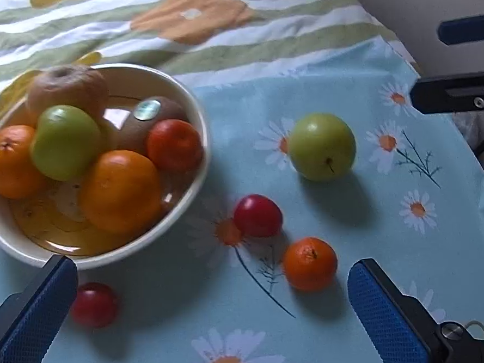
Size comparison in the real world: which is bigger, the smaller red tomato at (257, 216) or the large green apple at (320, 145)?
Answer: large green apple
Horizontal direction for moving the smaller red tomato at (257, 216) to the cream oval ceramic bowl at (133, 81)? (left/right)
Answer: left
Which way must the large green apple at (320, 145) move to reach the cream oval ceramic bowl at (133, 81), left or right?
Answer: left
To get to the large green apple at (320, 145), what vertical direction in the photo does the smaller red tomato at (257, 216) need to move in?
Answer: up
With respect to the picture, does the cream oval ceramic bowl at (133, 81) head down or up to reach the large green apple at (320, 145)?
Answer: down
